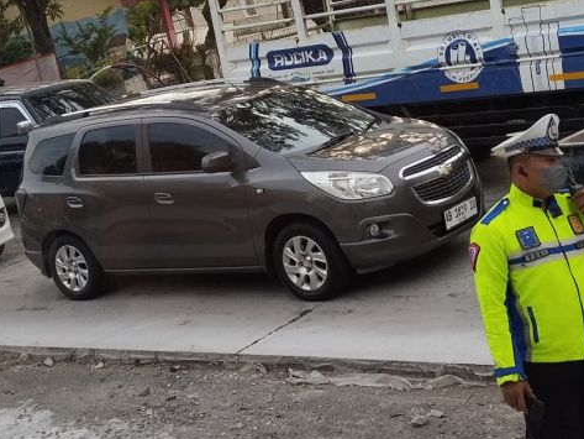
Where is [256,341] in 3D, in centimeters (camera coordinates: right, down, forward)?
(-25, 85, 844)

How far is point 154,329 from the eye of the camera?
9.37 metres

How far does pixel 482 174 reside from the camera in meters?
12.6

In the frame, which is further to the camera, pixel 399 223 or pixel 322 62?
pixel 322 62

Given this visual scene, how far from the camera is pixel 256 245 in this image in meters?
9.41

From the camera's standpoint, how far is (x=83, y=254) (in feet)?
35.1

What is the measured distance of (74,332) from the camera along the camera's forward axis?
9768 mm

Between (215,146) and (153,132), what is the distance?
69cm

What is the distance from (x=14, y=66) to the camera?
27182 mm

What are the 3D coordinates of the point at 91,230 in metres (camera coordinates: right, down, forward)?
(-1.72, 0.10, 10.44)

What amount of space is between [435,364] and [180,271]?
3.34 m

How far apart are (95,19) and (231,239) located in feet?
79.2

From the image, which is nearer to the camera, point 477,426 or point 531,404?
point 531,404

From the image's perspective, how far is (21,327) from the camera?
10.4 meters

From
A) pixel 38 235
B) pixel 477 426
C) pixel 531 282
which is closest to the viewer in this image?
pixel 531 282

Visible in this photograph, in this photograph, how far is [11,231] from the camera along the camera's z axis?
13750mm

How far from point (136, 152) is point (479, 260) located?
6.15 m

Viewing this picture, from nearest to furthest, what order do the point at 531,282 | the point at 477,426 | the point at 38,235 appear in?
the point at 531,282 → the point at 477,426 → the point at 38,235

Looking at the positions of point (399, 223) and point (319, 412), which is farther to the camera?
point (399, 223)

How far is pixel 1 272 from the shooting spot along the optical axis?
42.6 ft

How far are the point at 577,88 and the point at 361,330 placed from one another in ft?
12.4

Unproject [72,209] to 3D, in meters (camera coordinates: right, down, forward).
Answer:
(-1.91, -0.09, 10.53)

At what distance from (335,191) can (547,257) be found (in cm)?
471
